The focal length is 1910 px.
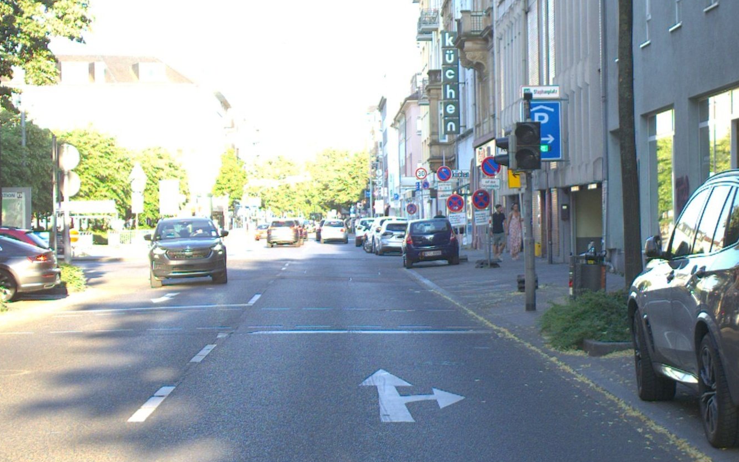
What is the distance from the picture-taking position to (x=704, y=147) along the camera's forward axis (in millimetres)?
33922

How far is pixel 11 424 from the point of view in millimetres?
14173

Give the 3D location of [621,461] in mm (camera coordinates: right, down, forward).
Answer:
(1577, 1431, 11899)

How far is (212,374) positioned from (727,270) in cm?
721

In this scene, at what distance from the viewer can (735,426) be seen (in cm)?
1172

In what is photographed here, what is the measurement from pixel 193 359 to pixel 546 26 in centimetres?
4390

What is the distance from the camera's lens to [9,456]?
12089 mm

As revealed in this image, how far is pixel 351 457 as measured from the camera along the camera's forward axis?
471 inches

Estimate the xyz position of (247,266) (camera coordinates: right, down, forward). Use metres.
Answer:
(-2.95, 0.85, 46.11)

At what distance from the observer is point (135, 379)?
58.4 feet

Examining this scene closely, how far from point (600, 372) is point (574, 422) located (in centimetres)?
405

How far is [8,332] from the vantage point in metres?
26.8

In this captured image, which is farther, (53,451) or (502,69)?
(502,69)

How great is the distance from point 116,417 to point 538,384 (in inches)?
174

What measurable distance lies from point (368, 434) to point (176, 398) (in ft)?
9.45

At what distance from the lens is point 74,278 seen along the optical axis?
125ft

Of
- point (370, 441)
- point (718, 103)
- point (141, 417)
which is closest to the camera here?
point (370, 441)

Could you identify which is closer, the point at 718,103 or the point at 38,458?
the point at 38,458

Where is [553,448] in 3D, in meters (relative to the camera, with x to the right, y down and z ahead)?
(1.21, 1.42, 12.51)

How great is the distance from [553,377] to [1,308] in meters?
16.3

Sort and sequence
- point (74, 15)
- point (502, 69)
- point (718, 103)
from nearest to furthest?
point (718, 103)
point (74, 15)
point (502, 69)

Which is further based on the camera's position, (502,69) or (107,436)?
(502,69)

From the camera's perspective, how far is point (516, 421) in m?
14.0
